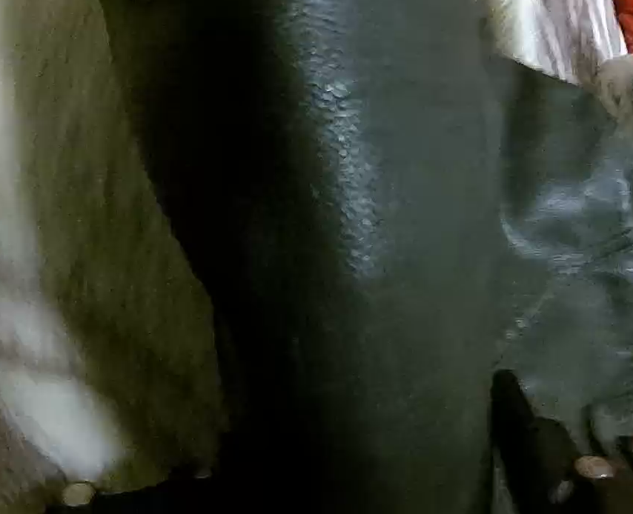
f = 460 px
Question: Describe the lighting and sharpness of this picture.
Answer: dim with deep shadows, somewhat blurry

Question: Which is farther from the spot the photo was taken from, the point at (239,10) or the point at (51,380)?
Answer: The point at (51,380).

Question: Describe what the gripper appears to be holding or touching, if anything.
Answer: The right gripper finger appears to be against a dark, shiny, leather-like material, though a firm grip isn't clear.

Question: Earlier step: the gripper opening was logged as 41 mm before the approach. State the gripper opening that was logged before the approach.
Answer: 41 mm

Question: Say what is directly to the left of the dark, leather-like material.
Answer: a pale, brownish surface

